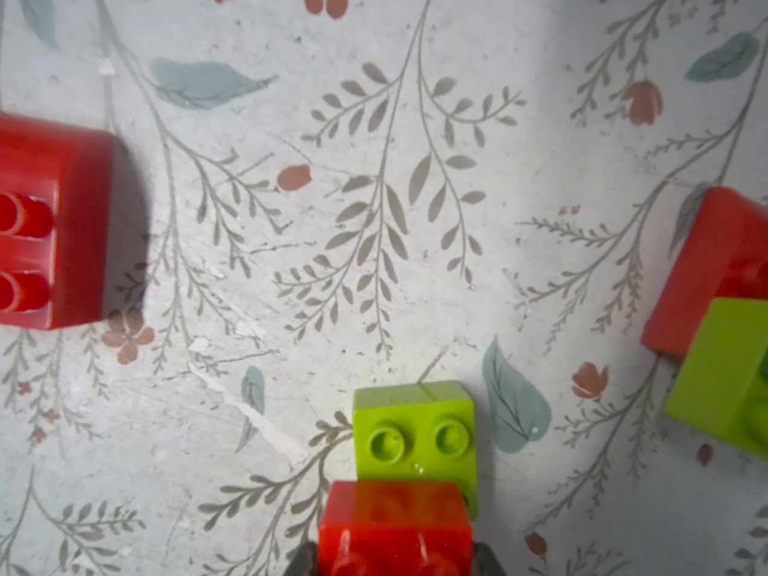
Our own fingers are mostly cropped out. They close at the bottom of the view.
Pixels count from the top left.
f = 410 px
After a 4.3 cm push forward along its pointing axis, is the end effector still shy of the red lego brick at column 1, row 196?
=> no
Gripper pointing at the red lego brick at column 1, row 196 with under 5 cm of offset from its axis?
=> no
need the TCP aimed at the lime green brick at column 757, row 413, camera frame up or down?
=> up
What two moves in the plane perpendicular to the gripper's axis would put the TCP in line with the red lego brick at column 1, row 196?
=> left 8.7 cm; up 7.3 cm
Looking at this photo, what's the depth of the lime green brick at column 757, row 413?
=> 9.0 cm
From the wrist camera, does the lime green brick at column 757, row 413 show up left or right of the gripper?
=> right
